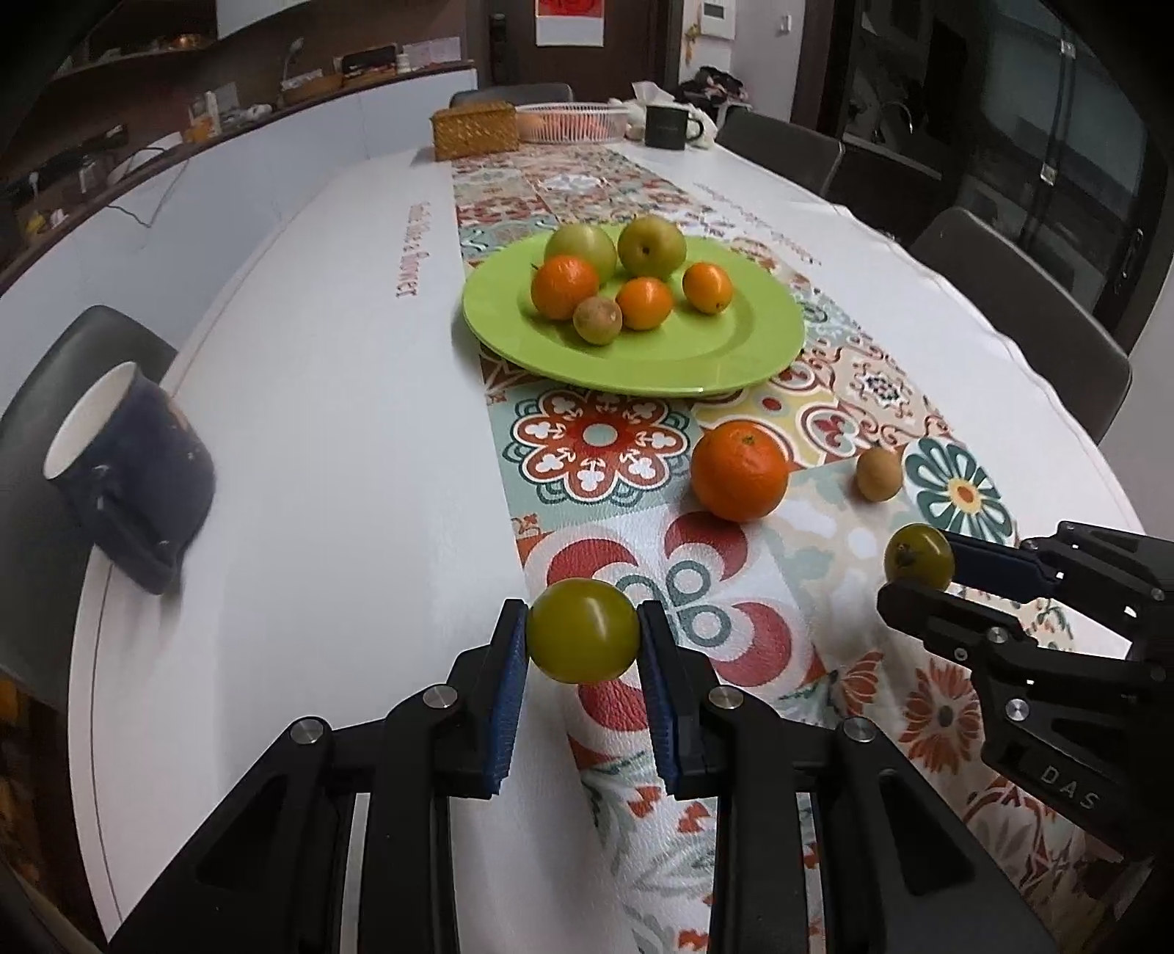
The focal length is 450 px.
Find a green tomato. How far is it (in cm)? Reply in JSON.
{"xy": [584, 641], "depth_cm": 10.1}
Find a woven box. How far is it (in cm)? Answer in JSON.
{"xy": [474, 130], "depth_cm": 58.8}
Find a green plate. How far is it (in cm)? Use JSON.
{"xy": [734, 353], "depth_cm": 23.0}
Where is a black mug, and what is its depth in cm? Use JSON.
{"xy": [668, 127], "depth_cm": 63.3}
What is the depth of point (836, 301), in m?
0.311
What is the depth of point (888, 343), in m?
0.279
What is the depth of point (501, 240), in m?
0.353
